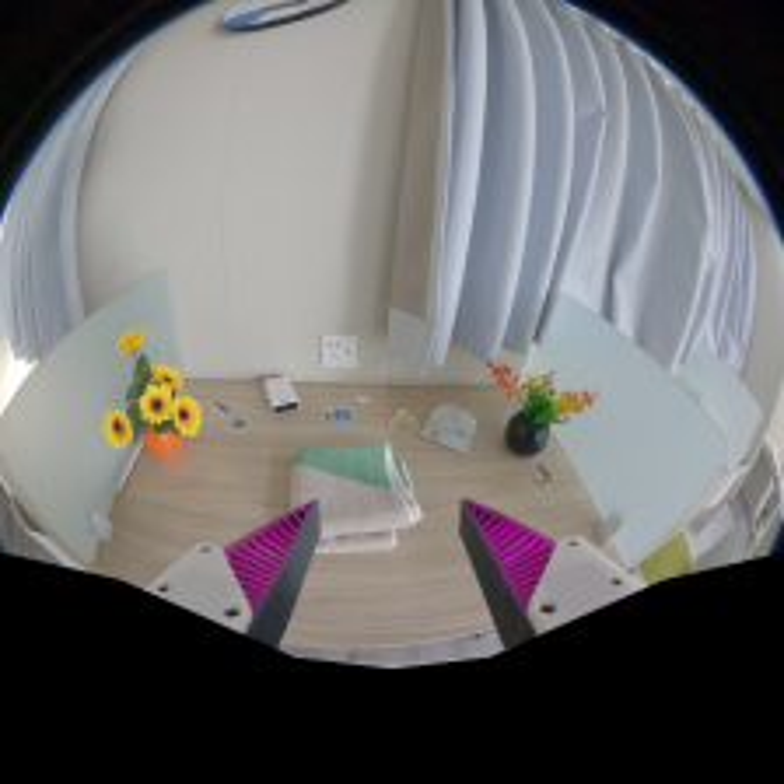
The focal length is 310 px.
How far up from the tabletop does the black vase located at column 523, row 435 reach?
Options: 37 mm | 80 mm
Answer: 80 mm
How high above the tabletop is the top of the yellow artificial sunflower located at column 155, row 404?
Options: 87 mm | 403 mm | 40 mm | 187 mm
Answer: 187 mm
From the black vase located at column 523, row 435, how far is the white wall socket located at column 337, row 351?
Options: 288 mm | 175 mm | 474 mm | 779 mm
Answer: 474 mm
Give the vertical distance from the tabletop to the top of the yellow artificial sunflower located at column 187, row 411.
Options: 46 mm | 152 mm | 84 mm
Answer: 152 mm
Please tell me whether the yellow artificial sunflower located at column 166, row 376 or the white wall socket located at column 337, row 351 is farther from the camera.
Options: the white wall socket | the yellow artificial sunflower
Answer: the white wall socket
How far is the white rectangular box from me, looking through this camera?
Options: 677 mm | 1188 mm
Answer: 677 mm
